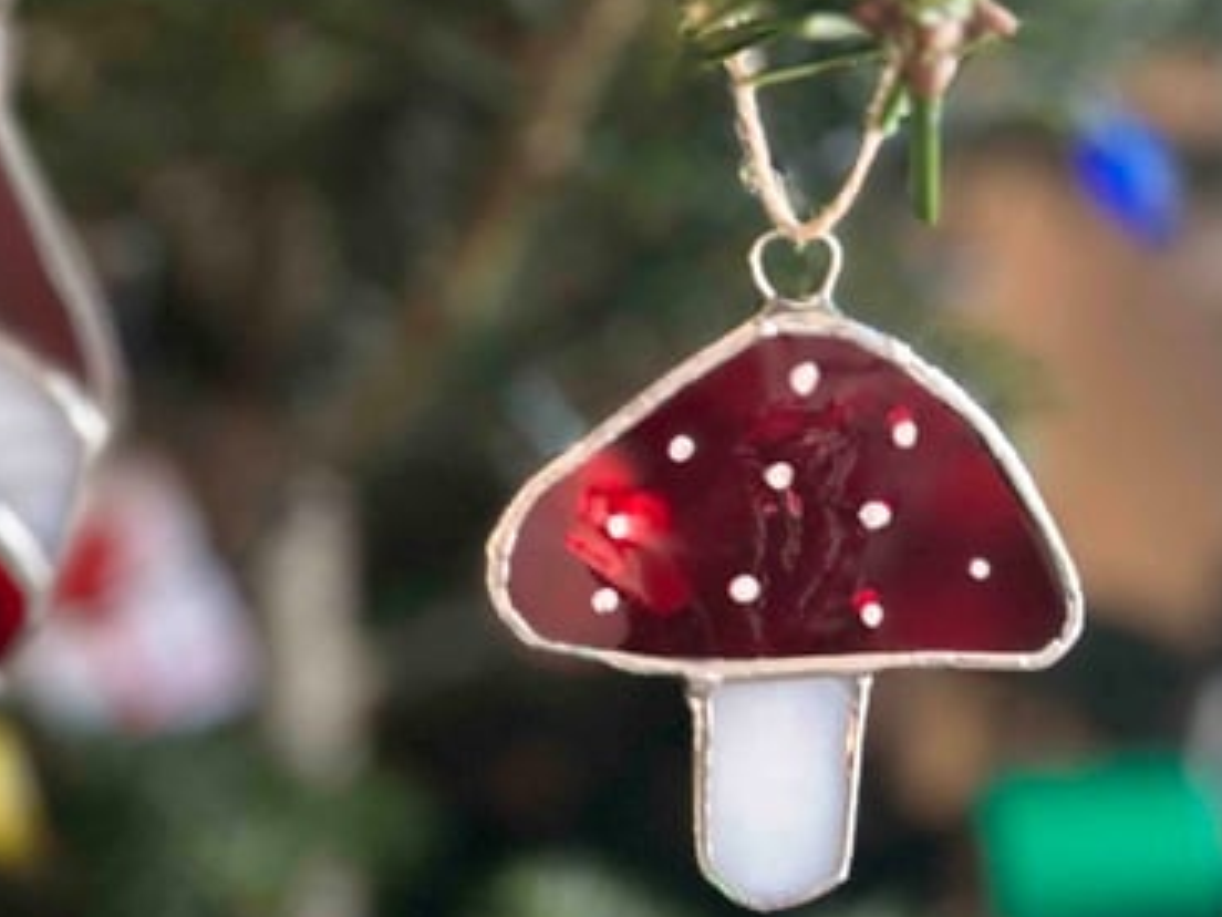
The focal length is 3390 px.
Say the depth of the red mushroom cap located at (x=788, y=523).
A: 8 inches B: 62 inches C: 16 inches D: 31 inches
C
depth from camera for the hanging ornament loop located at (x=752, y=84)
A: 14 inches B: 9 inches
A
